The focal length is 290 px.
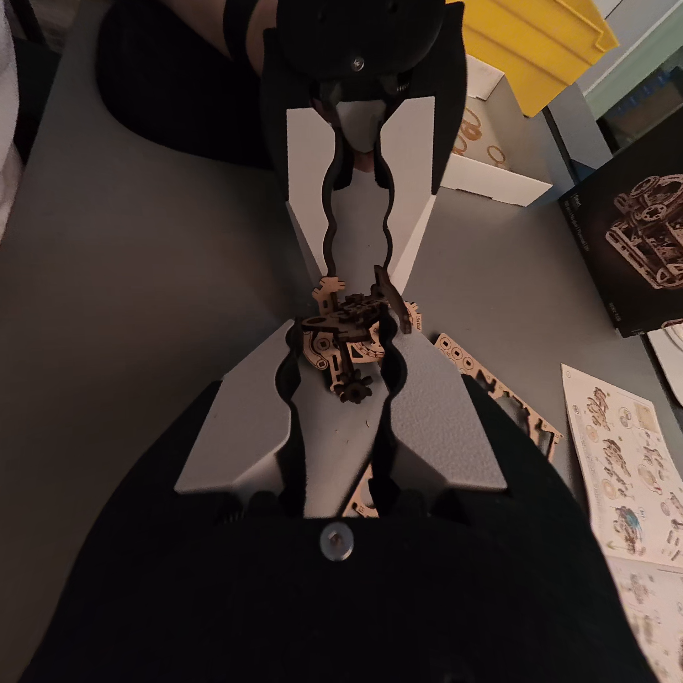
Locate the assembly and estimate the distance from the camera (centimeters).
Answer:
(343,321), 14.1 centimeters

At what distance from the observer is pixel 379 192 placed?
0.848 feet

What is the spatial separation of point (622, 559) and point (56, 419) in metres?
0.38

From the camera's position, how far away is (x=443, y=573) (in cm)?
4.6

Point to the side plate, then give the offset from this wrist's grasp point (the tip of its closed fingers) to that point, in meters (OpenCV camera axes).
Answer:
(397, 306), offset (0.025, -0.002, -0.031)

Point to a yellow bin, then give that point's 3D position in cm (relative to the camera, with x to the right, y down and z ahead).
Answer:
(524, 48), at (22.2, -35.5, 34.6)

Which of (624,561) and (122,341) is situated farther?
(624,561)

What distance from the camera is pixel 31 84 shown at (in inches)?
7.05

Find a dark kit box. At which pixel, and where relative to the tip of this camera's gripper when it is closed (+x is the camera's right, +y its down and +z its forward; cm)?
(635, 251), offset (32.3, -8.5, 16.0)

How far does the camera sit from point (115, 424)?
5.34 inches

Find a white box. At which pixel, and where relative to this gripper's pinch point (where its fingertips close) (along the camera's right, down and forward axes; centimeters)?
[487, 166], offset (14.4, -15.7, 12.6)

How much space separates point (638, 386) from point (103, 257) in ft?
1.61

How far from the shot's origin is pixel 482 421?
0.255ft

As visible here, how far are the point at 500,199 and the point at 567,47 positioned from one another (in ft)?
0.71

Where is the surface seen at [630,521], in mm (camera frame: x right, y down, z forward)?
(230, 143, 228)

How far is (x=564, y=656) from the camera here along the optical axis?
1.52 inches

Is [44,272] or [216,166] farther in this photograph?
[216,166]

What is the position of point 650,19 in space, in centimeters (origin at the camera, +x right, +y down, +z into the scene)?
(212.0, -221.3, 196.6)

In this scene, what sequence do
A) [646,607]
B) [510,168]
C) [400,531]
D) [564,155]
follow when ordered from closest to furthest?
[400,531], [646,607], [510,168], [564,155]

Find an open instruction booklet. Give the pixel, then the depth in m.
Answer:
[620,462], 0.252 m

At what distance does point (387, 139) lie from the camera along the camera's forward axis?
0.445 ft

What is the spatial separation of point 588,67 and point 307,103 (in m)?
0.47

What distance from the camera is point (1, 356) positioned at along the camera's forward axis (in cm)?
12.8
